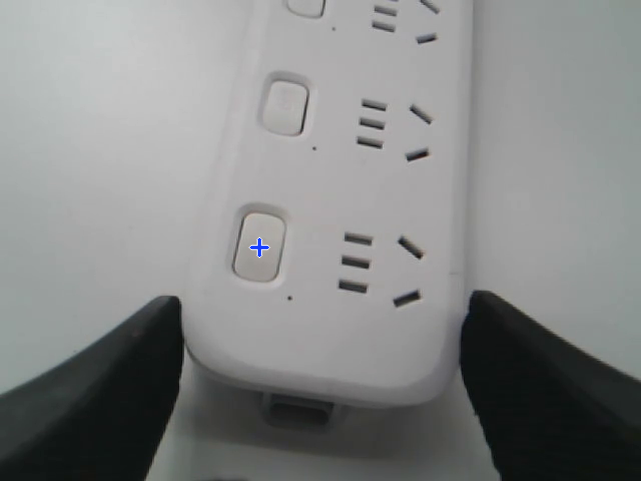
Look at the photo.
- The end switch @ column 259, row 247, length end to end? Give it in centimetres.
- Lengthwise, the end switch @ column 259, row 247 comes in at around 1.8cm.
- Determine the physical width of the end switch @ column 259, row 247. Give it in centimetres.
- The span of the end switch @ column 259, row 247 from edge to edge is 1.1cm.
